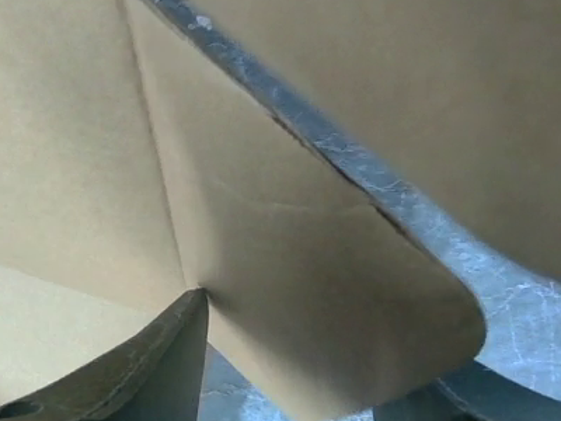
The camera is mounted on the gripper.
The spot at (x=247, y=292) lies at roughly 5.6 inches from the camera.
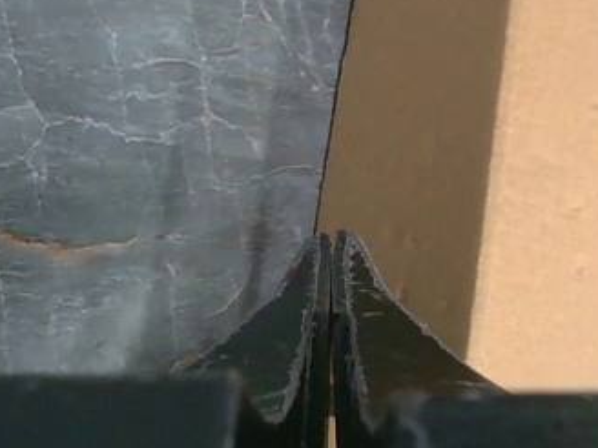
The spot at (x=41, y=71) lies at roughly 6.2 inches from the camera.
